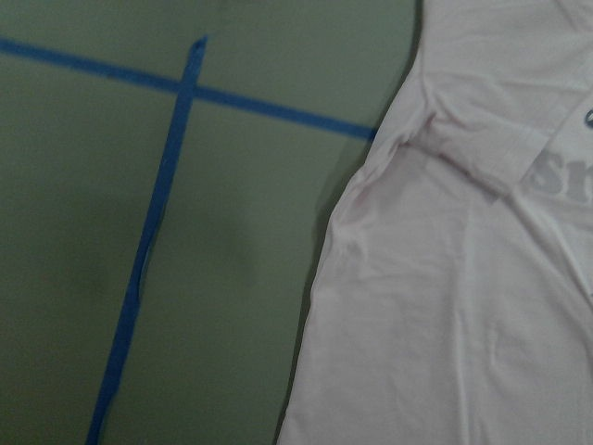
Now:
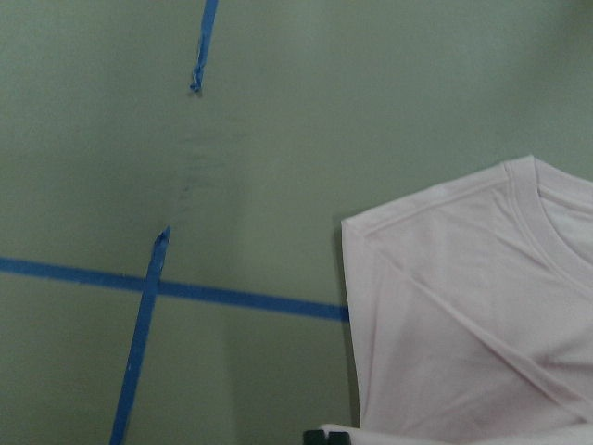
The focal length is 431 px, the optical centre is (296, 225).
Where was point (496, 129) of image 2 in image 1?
out of view
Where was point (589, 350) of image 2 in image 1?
out of view
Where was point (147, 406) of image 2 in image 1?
[182, 201]
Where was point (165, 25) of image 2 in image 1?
out of view
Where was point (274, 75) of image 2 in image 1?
out of view
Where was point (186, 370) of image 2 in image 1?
[222, 171]
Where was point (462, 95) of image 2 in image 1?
out of view
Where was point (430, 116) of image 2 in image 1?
out of view
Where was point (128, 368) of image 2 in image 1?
[162, 164]
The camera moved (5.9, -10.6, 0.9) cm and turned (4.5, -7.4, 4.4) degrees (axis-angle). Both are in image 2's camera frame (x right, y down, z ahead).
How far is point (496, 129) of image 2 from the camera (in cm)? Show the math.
In image 1: out of view, so can't triangulate
Depth by eye ≈ 33.1 cm
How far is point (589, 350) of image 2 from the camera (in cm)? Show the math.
In image 1: out of view, so can't triangulate
Depth by eye ≈ 29.2 cm
